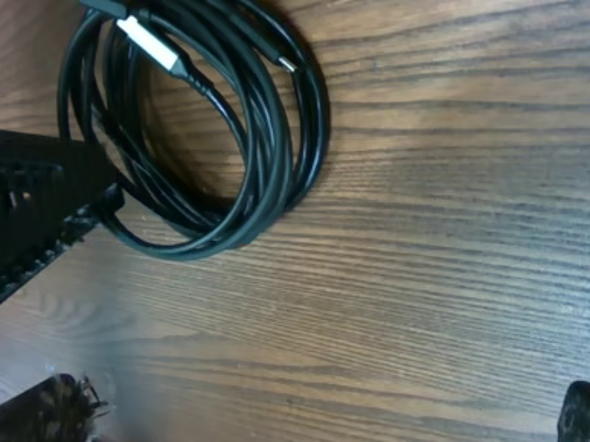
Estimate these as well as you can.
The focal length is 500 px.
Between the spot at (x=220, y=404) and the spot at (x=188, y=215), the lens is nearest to the spot at (x=188, y=215).
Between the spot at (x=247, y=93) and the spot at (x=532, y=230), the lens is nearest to the spot at (x=532, y=230).
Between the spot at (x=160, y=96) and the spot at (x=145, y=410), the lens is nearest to the spot at (x=160, y=96).
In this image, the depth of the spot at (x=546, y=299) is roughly 17 cm.
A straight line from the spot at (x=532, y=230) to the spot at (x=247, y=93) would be 11 cm long.
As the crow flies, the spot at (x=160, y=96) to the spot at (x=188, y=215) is 6 cm.
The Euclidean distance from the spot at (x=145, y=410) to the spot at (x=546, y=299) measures 37 cm.
